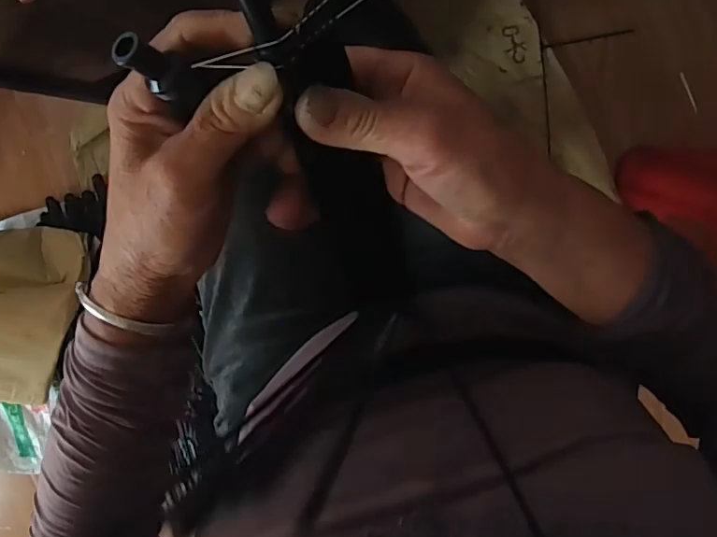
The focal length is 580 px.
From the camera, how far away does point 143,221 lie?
0.219 metres

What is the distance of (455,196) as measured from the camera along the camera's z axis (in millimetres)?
228

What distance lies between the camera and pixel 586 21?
41.06 inches

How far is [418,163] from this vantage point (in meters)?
0.223

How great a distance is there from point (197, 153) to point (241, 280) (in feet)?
0.885

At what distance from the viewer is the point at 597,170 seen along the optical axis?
3.496 feet

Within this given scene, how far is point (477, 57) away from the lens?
1043 millimetres

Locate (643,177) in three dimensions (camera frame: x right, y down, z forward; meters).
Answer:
(0.548, -0.160, 0.986)

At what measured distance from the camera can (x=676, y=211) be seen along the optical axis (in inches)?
33.14

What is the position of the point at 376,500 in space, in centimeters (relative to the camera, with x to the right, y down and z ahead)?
(1.1, 9.7, 22.7)

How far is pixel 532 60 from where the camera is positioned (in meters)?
1.043

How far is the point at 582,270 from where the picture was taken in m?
0.259

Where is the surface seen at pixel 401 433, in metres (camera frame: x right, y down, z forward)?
(0.022, 0.079, 0.270)
